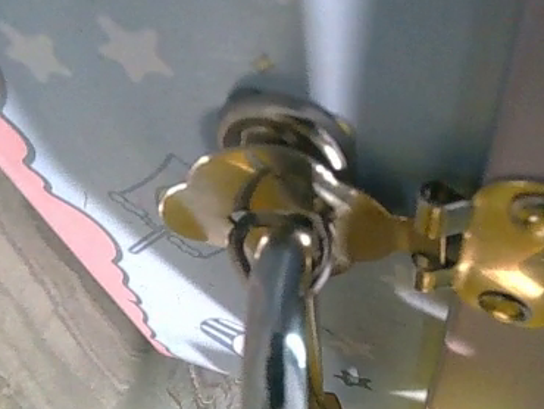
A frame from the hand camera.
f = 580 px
(1) need distance pixel <22, 214> to the padlock at <281, 346>
Tell me briefly.
Solution: Just about 52 mm.
(2) Identify the one closer to the camera: pixel <22, 214> or pixel <334, 137>. Tell me briefly.
Solution: That's pixel <334, 137>.
(3) Could you work out the distance between pixel <334, 137> and pixel <62, 330>? Tell me briefly.
Solution: Around 67 mm.
(4) Along the viewing direction, how far away is the padlock at <281, 346>? Tell me briefly.
Solution: Looks like 58 mm.
(5) Based on this photo, what's the distance between pixel <40, 356> and pixel <102, 359>? Tell me briefly.
Solution: Roughly 19 mm.
(6) Would pixel <40, 356> be farther from the viewpoint than pixel <388, 171>?
Solution: Yes.
(7) Estimate how far from the lens pixel <62, 330> is. Tell me briefly.
Solution: Estimated at 104 mm.
(8) How far off is pixel <274, 319> from whoever took this picture? Tell me briefly.
Solution: It's 59 mm away.
